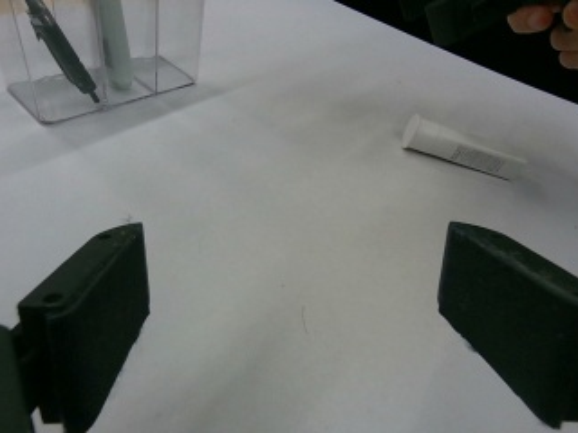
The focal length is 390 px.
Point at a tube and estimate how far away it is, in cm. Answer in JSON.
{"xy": [459, 147], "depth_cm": 29.4}
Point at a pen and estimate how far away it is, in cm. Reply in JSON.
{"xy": [62, 46], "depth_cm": 22.3}
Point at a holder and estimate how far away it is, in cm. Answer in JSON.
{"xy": [98, 62], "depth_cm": 24.5}
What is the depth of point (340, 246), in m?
0.22
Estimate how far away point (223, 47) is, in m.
0.38
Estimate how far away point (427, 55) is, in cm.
48.0
